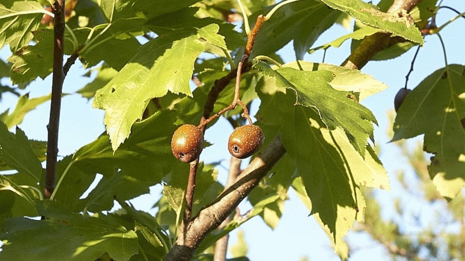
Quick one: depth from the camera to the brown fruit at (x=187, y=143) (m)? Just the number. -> 0.328
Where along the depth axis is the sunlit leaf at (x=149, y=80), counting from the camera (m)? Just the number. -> 0.328
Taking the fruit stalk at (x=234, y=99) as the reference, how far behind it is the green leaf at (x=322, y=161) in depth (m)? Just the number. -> 0.065
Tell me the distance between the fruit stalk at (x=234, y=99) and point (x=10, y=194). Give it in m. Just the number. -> 0.118
